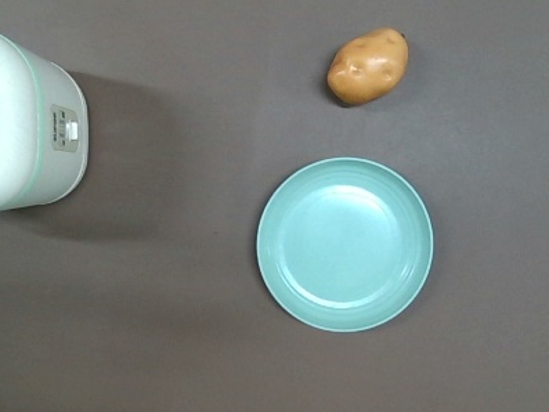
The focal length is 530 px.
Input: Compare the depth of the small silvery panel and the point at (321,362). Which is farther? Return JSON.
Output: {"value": "point at (321,362)"}
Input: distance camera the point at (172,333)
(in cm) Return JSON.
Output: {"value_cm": 63.6}
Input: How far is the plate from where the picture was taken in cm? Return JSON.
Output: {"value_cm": 61.5}
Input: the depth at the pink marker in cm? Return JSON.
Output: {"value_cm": null}
